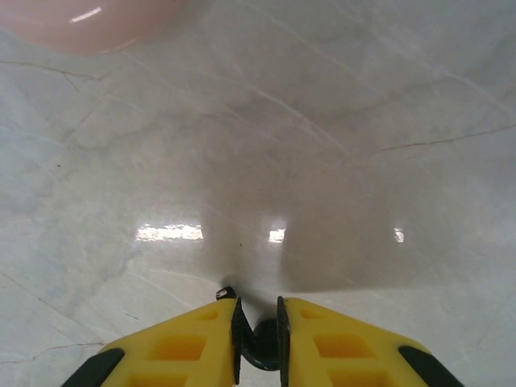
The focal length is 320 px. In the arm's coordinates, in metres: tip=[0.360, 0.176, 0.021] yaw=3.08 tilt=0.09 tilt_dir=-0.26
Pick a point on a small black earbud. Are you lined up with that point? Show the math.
Small black earbud: pixel (263, 347)
Going straight down, the gripper lands at: (261, 292)
Offset right in the picture ≈ 0.001 m
Offset up in the picture ≈ -0.017 m
Picture right, in the arm's axes = (cos(yaw), sin(yaw)) = (cos(3.08), sin(3.08)) = (-0.998, 0.062)
Picture up, in the arm's axes = (-sin(yaw), cos(yaw)) = (-0.062, -0.998)
Move = offset right · picture right + offset up · picture up = 0.001 · (-0.998, 0.062) + (-0.017) · (-0.062, -0.998) = (0.000, 0.017) m
Target = tip + move = (0.360, 0.176) + (0.000, 0.017) = (0.360, 0.193) m
Length of the move = √(0.000² + 0.017²) = 0.017 m
Lined up (within 0.02 m)? 0.017 < 0.02, so yes
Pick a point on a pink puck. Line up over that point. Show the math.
Pink puck: pixel (81, 20)
Going straight down, the gripper lands at: (261, 292)
Offset right in the picture ≈ -0.040 m
Offset up in the picture ≈ 0.077 m
Picture right, in the arm's axes = (cos(yaw), sin(yaw)) = (cos(3.08), sin(3.08)) = (-0.998, 0.062)
Picture up, in the arm's axes = (-sin(yaw), cos(yaw)) = (-0.062, -0.998)
Move = offset right · picture right + offset up · picture up = -0.040 · (-0.998, 0.062) + 0.077 · (-0.062, -0.998) = (0.035, -0.079) m
Target = tip + move = (0.360, 0.176) + (0.035, -0.079) = (0.395, 0.097) m
Length of the move = √(0.035² + (-0.079)²) = 0.086 m
Lined up to begin with (within 0.02 m)? 0.086 ≥ 0.02, so no
